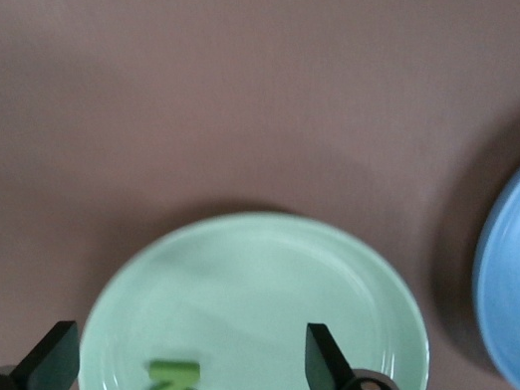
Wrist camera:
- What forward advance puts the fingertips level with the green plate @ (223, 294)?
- 6.3 centimeters
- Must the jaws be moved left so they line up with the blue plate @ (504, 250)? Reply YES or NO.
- NO
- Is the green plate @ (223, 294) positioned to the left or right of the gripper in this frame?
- Right
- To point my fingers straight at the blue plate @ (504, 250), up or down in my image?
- Up
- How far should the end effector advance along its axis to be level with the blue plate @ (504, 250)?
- 5.7 centimeters
